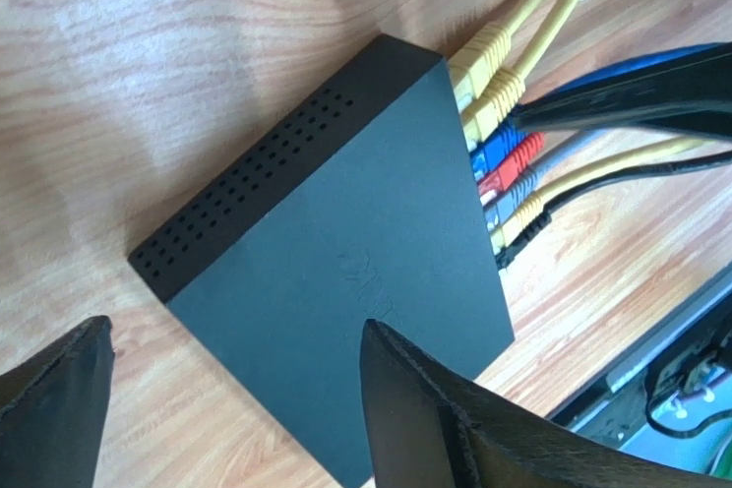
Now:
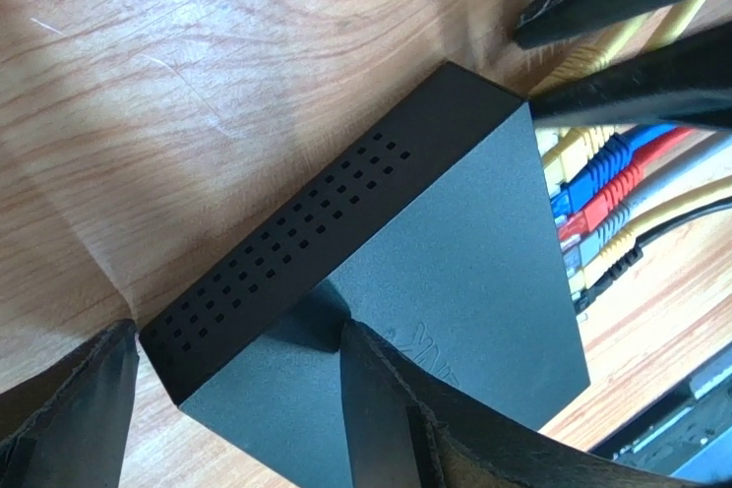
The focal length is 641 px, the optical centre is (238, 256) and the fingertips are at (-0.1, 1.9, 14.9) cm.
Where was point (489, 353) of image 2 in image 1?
[426, 294]
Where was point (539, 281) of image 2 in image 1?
[464, 231]
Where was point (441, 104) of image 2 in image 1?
[377, 64]
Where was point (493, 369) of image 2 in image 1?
[430, 310]
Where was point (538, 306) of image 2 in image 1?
[465, 255]
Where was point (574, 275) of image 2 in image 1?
[494, 232]
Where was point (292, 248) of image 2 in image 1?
[259, 178]
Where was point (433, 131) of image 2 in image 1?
[371, 83]
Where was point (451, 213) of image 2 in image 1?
[387, 151]
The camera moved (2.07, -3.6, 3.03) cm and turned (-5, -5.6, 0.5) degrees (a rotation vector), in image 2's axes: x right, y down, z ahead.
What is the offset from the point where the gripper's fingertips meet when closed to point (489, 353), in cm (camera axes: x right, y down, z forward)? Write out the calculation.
Same point in image 1: (426, 294)
Lens distortion: small
With the camera's turn undone = (426, 294) rotated by (5, 5.6, -0.5) degrees = (496, 236)
Parallax in y = 236 - 353 = -117 px
Pixels from centre = 236 - 256 = -20 px
Depth = (focal length * move down - pixels from centre * move ahead) / parallax = (641 * (-3.6) - (-20) * 3.03) / (-117) = (-2307.6 - (-60.6)) / (-117) = -2247 / (-117) = 19.2 cm
Right of the camera = (x - centre x) * depth / focal length = (489 - 238) * 19.2 / 641 = 7.5 cm
Down from the camera = (y - centre y) * depth / focal length = (353 - 256) * 19.2 / 641 = 2.9 cm
From the fingertips = (right, down, depth) - fingertips = (7.5, 2.9, 19.2) - (-0.1, 1.9, 14.9) = (7.6, 1.0, 4.3) cm
If I closed now, would that point be between the fingertips? no
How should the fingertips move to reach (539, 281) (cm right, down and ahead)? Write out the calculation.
Same point in image 1: (464, 231)
Lens distortion: small
With the camera's turn undone = (464, 231) rotated by (5, 5.6, -0.5) degrees = (539, 170)
Parallax in y = 170 - 281 = -111 px
Pixels from centre = 170 - 256 = -86 px
Depth = (focal length * move down - pixels from centre * move ahead) / parallax = (641 * (-3.6) - (-86) * 3.03) / (-111) = (-2307.6 - (-260.58)) / (-111) = -2047.02 / (-111) = 18.4 cm
Right of the camera = (x - centre x) * depth / focal length = (539 - 238) * 18.4 / 641 = 8.6 cm
Down from the camera = (y - centre y) * depth / focal length = (281 - 256) * 18.4 / 641 = 0.7 cm
From the fingertips = (right, down, depth) - fingertips = (8.6, 0.7, 18.4) - (-0.1, 1.9, 14.9) = (8.7, -1.2, 3.5) cm
If I closed now, would that point be between the fingertips? no
